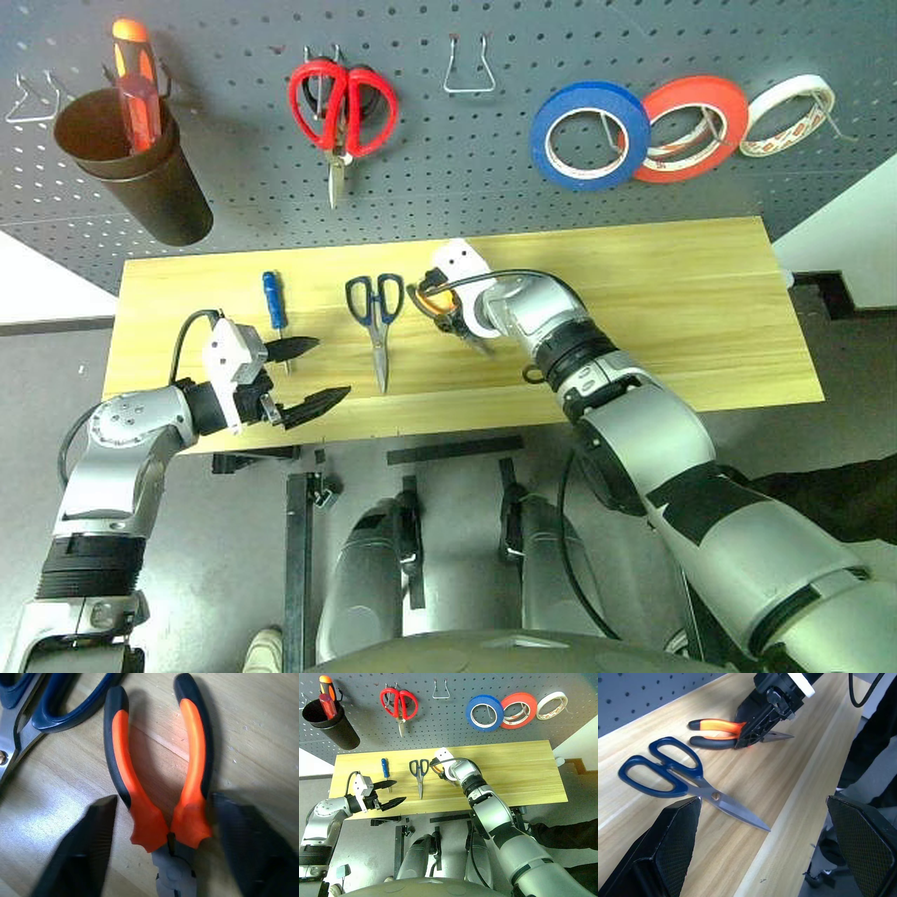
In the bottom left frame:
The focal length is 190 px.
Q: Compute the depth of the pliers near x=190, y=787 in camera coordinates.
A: 9.8cm
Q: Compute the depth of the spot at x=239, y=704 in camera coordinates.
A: 11.2cm
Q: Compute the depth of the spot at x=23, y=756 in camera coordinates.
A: 13.2cm
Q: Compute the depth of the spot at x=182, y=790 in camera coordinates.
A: 10.2cm
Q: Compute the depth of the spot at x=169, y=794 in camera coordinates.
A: 11.5cm
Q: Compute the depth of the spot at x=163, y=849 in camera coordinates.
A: 9.7cm
